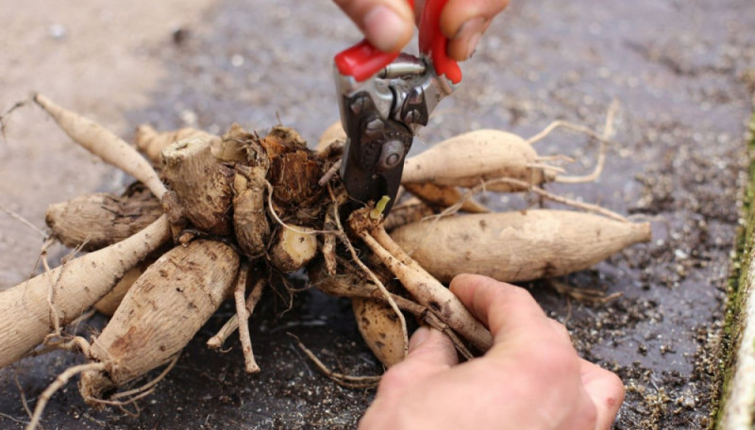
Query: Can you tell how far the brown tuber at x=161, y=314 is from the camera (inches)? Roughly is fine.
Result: 17 in
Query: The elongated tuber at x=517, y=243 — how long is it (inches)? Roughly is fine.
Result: 5 in
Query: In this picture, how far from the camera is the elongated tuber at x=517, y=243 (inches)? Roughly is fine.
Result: 20 in
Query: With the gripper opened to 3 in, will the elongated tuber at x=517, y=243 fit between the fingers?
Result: Yes
